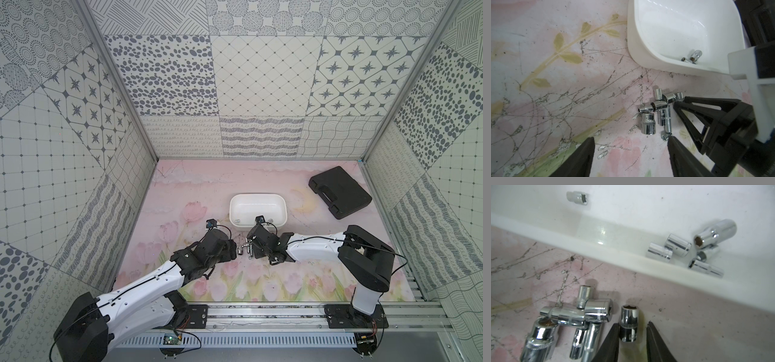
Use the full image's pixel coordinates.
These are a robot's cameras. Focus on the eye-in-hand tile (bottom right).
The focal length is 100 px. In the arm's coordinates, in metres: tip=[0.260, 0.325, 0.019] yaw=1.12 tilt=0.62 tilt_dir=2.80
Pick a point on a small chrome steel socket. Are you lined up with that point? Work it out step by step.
Small chrome steel socket: at (629, 317)
Going straight down, the gripper lands at: (632, 328)
Error right in the picture ≈ -0.003 m
Error up in the picture ≈ 0.012 m
Picture right, in the arm's axes = (cos(yaw), sin(yaw)) = (cos(1.12), sin(1.12)) = (0.436, 0.900)
Picture up, in the arm's axes = (-sin(yaw), cos(yaw)) = (-0.900, 0.436)
Move = error right × picture right + error up × picture up = -0.003 × (0.436, 0.900) + 0.012 × (-0.900, 0.436) = (-0.012, 0.003) m
Goal = tip + move = (0.260, 0.325) + (-0.012, 0.003) = (0.248, 0.328) m
Distance to move = √((-0.012)² + 0.003²) = 0.012 m
Lined up (within 0.02 m)? 0.012 < 0.02, so yes
